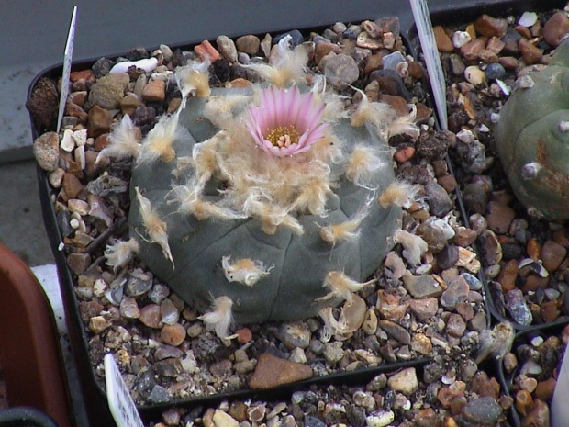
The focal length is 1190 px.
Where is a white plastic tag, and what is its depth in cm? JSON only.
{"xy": [66, 68], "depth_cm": 32.8}
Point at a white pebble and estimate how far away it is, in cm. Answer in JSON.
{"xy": [137, 63], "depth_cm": 36.6}
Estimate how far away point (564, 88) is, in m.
0.337
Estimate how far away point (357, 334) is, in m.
0.333
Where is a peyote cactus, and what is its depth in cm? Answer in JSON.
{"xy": [263, 193], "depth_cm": 28.9}
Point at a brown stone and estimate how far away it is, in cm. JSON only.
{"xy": [277, 372], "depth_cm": 32.4}
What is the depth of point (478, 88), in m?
0.389
